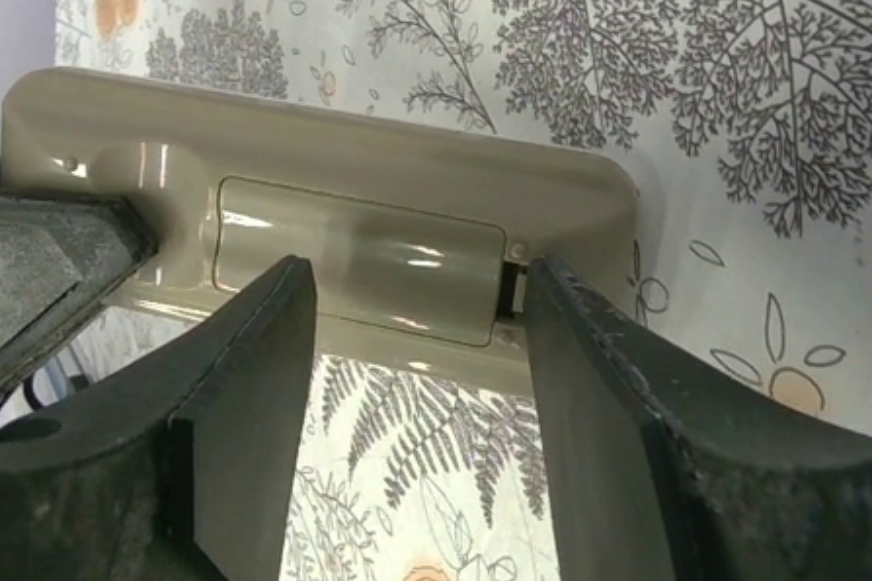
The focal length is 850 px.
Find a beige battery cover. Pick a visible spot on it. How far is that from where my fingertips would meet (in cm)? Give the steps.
Where the fingertips would meet: at (418, 275), depth ≈ 14.9 cm
Beige battery cover: at (418, 209), depth ≈ 15.7 cm
Ahead = object depth - fingertip depth = 15.7 - 14.9 = 0.8 cm
Right of the fingertips ≈ 0.0 cm
Down from the fingertips ≈ -1.1 cm
Total distance = √(ahead² + right² + down²) = √(0.8² + 0.0² + (-1.1)²) = 1.4 cm
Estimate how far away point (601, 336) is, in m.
0.102
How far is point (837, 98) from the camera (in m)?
0.129
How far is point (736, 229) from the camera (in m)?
0.145
